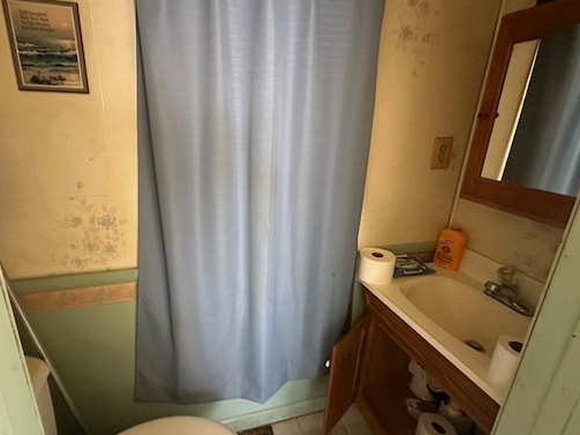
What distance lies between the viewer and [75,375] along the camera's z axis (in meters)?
1.06

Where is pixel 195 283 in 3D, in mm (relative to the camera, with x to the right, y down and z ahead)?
(-357, 243, 1065)

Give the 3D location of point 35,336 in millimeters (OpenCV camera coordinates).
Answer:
(-822, 382, 868)

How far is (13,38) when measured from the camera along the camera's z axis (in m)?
0.71

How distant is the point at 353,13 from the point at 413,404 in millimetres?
1750

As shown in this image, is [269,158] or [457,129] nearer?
[269,158]

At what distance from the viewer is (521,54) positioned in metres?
1.16

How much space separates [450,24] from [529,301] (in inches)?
43.7

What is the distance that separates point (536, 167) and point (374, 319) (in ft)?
2.80

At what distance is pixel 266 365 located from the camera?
130 centimetres

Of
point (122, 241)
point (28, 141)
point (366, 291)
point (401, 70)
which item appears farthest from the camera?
point (366, 291)

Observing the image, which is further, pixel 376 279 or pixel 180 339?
pixel 376 279

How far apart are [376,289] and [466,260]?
0.50m

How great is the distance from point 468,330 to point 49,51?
1.80 m

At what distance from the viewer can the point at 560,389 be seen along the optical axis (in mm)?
468

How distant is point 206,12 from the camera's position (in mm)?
837

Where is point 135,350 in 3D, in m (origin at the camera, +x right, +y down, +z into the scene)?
(-0.62, 0.53, 1.12)

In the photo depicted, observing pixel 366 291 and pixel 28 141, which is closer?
pixel 28 141

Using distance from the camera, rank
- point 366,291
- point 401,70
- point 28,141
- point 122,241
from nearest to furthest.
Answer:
point 28,141 → point 122,241 → point 401,70 → point 366,291

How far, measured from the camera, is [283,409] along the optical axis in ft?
5.00

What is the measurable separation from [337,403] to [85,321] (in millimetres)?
1169

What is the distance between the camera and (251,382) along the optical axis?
1.32m

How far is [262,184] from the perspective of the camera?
1.04m
